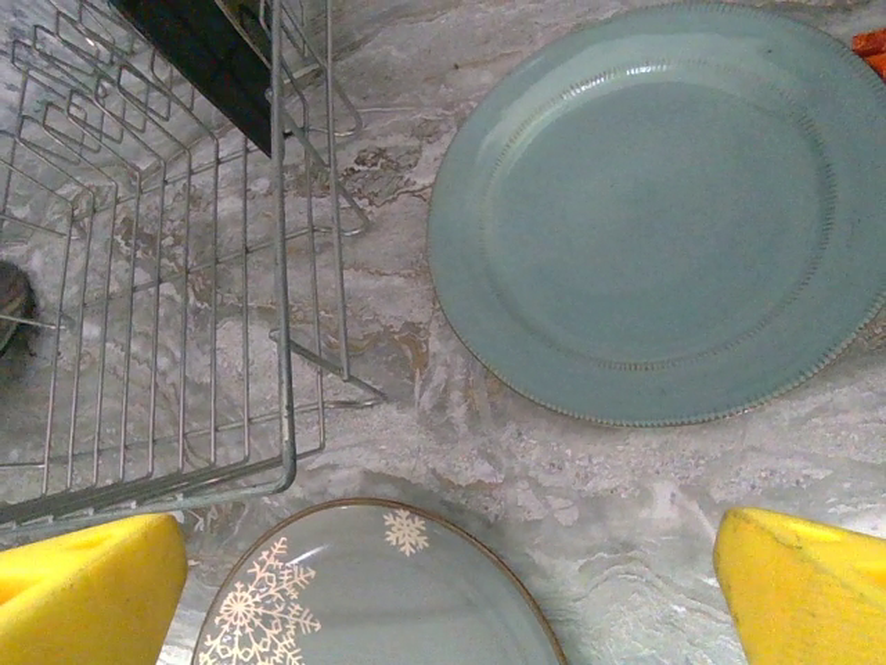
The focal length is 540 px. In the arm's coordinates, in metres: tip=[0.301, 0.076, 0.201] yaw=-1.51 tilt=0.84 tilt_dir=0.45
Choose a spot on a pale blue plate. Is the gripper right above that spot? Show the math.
Pale blue plate: pixel (659, 204)
Spot straight below the gripper: (603, 518)
Offset right in the picture ≈ 0.046 m
Offset up in the picture ≈ 0.150 m
Picture right, in the arm's axes = (cos(yaw), sin(yaw)) = (cos(-1.51), sin(-1.51)) = (0.061, -0.998)
Picture up, in the arm's axes = (-sin(yaw), cos(yaw)) = (0.998, 0.061)
Move = offset right × picture right + offset up × picture up = 0.046 × (0.061, -0.998) + 0.150 × (0.998, 0.061) = (0.153, -0.037) m
Goal = tip + move = (0.301, 0.076) + (0.153, -0.037) = (0.454, 0.039) m
Distance to move = √(0.153² + (-0.037)²) = 0.157 m
Lined up (within 0.02 m)? 0.157 ≥ 0.02, so no
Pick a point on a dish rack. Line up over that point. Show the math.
Dish rack: pixel (180, 366)
Spot straight below the gripper: (603, 518)
Offset right in the picture ≈ -0.274 m
Offset up in the picture ≈ 0.104 m
Picture right, in the arm's axes = (cos(yaw), sin(yaw)) = (cos(-1.51), sin(-1.51)) = (0.061, -0.998)
Picture up, in the arm's axes = (-sin(yaw), cos(yaw)) = (0.998, 0.061)
Move = offset right × picture right + offset up × picture up = -0.274 × (0.061, -0.998) + 0.104 × (0.998, 0.061) = (0.087, 0.280) m
Goal = tip + move = (0.301, 0.076) + (0.087, 0.280) = (0.388, 0.356) m
Distance to move = √(0.087² + 0.280²) = 0.293 m
Lined up before moving (within 0.02 m)? 0.293 ≥ 0.02, so no
